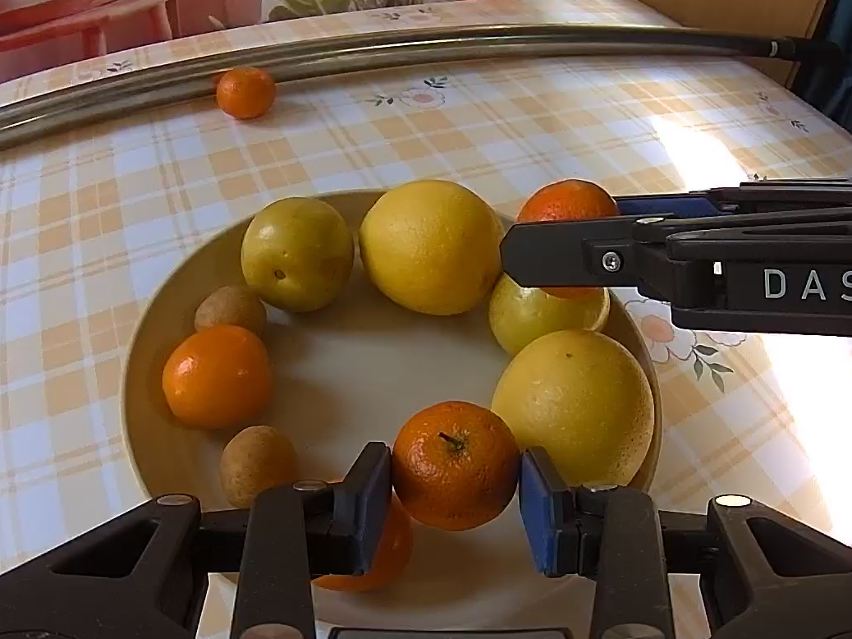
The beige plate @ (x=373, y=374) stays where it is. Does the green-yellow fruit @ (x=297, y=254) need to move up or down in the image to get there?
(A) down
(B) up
(A) down
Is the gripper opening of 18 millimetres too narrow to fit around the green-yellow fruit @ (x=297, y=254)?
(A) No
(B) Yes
(B) Yes
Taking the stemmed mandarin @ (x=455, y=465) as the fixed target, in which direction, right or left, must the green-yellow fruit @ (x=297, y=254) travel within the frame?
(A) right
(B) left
(A) right
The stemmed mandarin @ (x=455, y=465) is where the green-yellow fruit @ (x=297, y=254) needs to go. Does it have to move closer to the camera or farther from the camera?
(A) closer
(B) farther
(A) closer
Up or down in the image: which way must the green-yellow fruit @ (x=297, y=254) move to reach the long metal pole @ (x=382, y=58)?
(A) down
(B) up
(B) up
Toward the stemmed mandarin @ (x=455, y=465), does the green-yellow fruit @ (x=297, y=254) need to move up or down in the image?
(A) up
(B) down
(B) down
